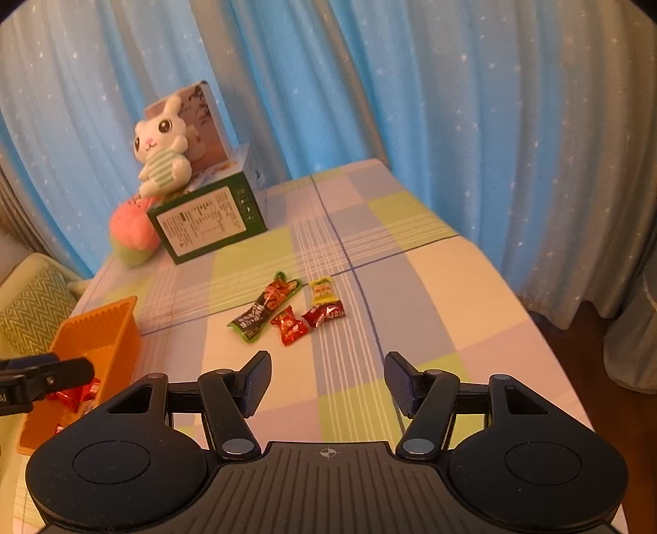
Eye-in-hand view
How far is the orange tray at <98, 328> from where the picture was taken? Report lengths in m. 0.415 metres from the camera.
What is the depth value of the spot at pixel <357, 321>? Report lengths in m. 0.356 metres.
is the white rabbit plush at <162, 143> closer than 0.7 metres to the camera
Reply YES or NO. YES
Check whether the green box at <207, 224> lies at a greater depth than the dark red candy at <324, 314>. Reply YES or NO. YES
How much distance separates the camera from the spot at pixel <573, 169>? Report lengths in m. 0.658 metres or so.
